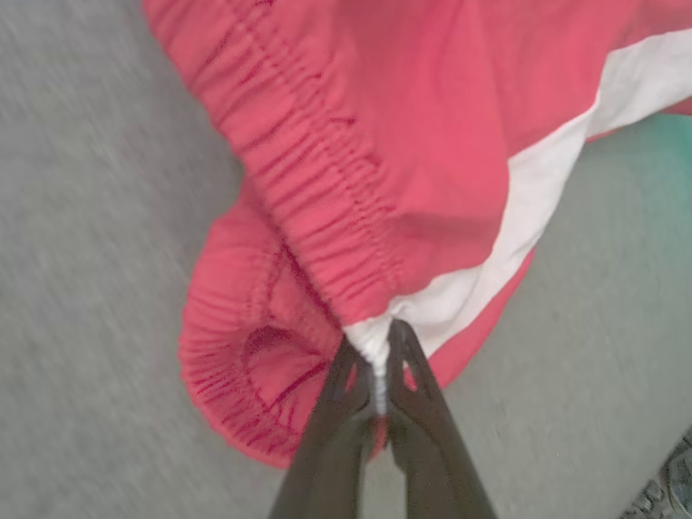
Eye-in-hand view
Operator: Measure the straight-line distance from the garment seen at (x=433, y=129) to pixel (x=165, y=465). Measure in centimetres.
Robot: 11.6
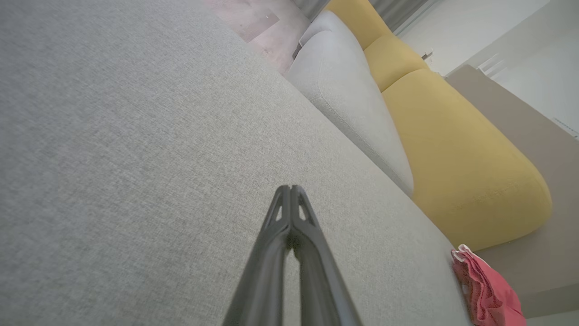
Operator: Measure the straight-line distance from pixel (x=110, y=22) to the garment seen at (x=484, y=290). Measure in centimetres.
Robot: 65.2
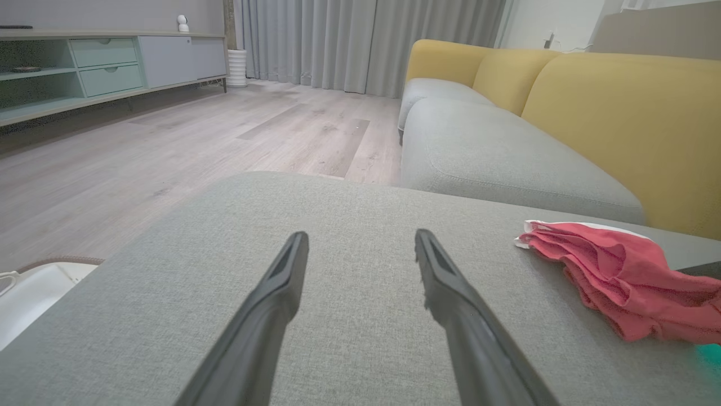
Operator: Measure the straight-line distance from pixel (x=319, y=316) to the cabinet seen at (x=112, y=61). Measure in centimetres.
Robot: 219.7
